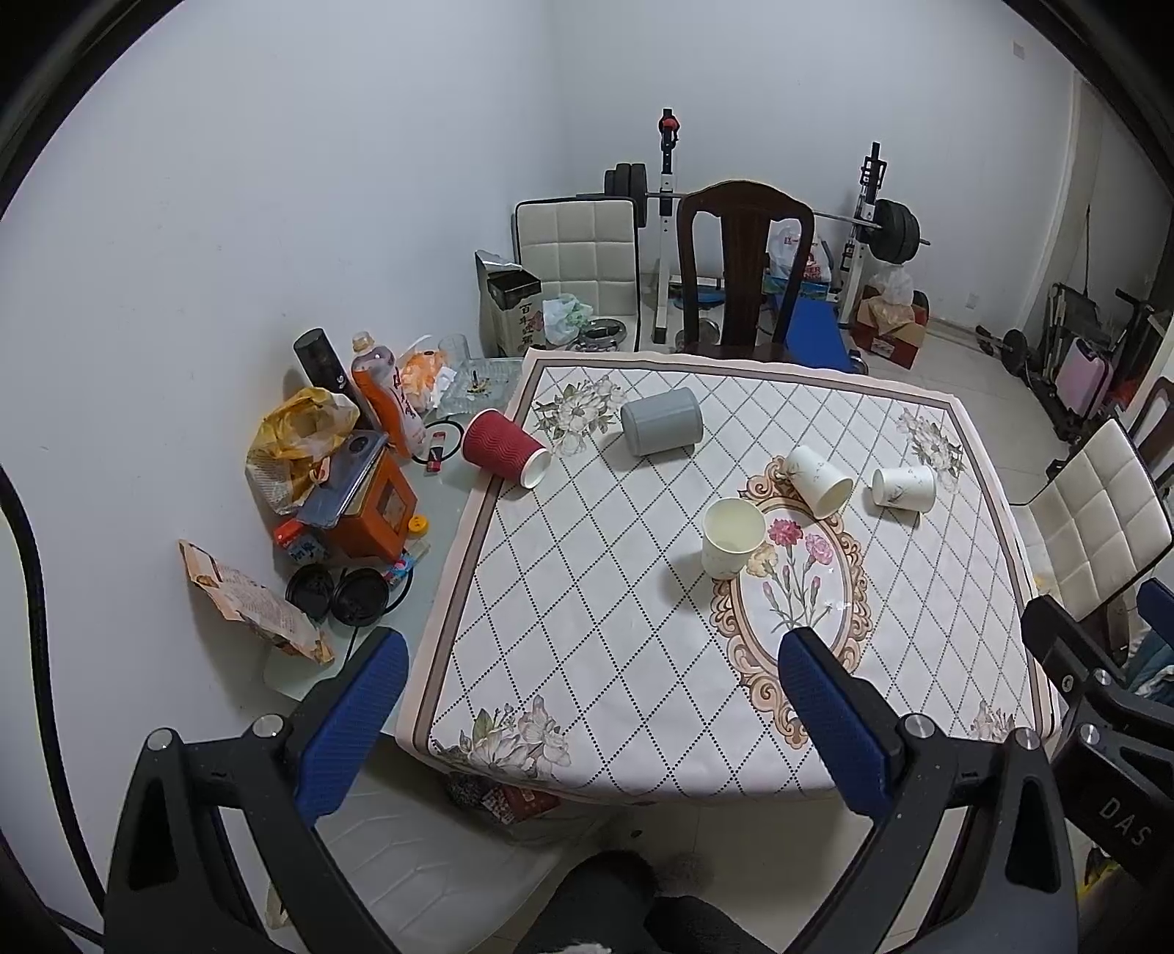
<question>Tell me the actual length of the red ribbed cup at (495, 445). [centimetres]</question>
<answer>Roughly 13.0 centimetres.</answer>
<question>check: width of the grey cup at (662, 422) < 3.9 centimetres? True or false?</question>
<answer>false</answer>
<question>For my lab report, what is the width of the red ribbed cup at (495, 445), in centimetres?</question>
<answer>Something like 7.3 centimetres.</answer>
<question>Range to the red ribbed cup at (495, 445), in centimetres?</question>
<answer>Maybe 61.4 centimetres.</answer>
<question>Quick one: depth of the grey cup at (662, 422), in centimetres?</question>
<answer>Depth: 61.6 centimetres.</answer>
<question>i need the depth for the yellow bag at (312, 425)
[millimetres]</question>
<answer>Roughly 550 millimetres from the viewpoint.</answer>
